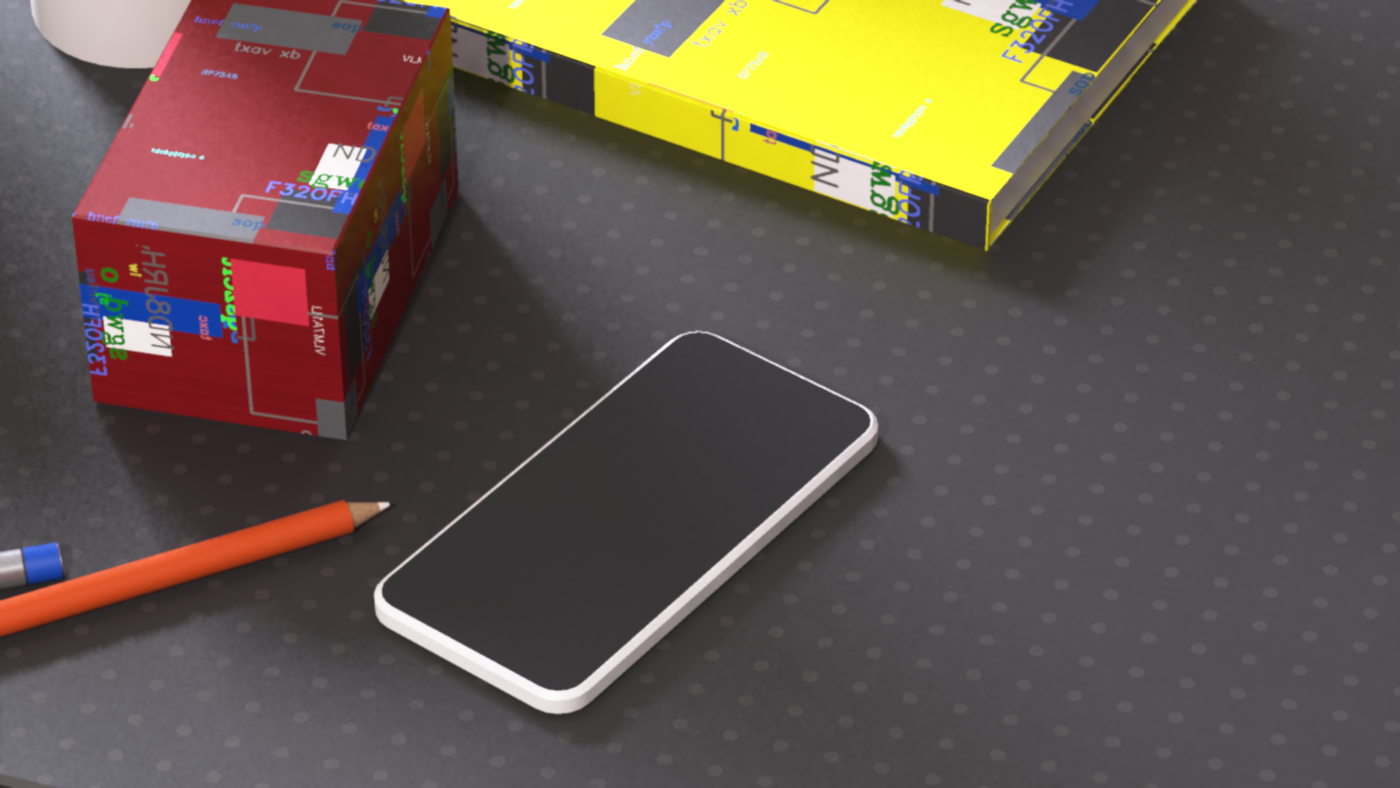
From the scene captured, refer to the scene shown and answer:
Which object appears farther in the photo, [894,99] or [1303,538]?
[894,99]

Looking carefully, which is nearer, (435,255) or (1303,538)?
(1303,538)

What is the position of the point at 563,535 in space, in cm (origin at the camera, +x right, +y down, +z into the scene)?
(-3.8, 4.0, 126.2)

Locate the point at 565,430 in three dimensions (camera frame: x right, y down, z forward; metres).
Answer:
(-0.039, 0.011, 1.297)

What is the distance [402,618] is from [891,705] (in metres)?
0.137

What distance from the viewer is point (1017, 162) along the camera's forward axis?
1.375 m

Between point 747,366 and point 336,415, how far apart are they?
0.400 ft

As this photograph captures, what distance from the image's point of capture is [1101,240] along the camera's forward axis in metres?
1.377

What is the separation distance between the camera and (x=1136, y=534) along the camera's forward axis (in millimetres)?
1274

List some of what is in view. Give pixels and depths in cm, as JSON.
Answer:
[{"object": "phone", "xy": [625, 521], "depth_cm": 126.6}]

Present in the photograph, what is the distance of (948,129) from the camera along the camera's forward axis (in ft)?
4.555

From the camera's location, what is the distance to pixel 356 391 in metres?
1.308

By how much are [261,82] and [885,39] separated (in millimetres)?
216

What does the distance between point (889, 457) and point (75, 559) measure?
23.6 centimetres

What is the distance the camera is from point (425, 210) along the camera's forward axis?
135.8 centimetres

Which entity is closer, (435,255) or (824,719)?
(824,719)

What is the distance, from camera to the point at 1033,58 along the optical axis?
4.648 feet

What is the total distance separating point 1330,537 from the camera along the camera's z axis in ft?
4.175
